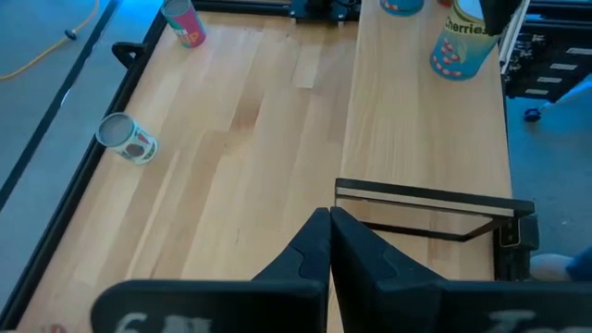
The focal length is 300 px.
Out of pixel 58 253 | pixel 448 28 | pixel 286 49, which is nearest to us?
pixel 448 28

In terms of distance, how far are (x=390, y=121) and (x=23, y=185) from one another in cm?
203.4

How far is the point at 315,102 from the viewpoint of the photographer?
592mm

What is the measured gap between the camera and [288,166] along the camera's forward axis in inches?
21.41

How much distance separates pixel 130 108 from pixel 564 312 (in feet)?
2.382

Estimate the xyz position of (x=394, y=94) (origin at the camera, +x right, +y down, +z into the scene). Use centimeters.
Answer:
(13.1, -10.2, 40.7)

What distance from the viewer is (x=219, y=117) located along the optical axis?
60.0cm

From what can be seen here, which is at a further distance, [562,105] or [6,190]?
[6,190]

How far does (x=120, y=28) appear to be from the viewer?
2.055 metres

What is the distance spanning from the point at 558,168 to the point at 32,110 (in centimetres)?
284.4

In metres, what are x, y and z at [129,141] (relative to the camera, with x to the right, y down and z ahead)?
(-0.291, -0.049, 0.510)

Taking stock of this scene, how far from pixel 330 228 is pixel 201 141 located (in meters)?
0.538

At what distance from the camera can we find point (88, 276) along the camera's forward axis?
50.0 cm

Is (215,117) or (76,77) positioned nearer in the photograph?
(215,117)

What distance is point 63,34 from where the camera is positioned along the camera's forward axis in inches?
82.07

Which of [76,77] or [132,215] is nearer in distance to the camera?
[132,215]

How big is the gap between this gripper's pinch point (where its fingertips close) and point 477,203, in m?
0.266

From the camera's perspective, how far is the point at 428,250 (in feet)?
1.525

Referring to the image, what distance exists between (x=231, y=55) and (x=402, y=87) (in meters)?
0.412

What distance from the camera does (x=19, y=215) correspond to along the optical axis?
5.050 feet

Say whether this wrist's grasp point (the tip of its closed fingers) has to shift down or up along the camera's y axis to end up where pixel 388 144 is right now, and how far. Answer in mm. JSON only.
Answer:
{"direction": "up", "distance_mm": 51}

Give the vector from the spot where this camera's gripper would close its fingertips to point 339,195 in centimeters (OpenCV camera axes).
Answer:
(3.8, 1.1, 24.0)

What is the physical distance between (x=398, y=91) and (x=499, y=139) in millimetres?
138

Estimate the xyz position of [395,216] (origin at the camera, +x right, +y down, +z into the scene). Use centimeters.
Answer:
(15.9, 7.7, 49.0)

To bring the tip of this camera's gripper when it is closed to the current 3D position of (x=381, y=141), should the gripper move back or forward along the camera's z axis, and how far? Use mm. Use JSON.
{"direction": "forward", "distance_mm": 271}

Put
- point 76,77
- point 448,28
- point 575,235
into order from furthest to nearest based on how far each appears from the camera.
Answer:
point 76,77 > point 575,235 > point 448,28

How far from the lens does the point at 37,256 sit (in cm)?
50.8
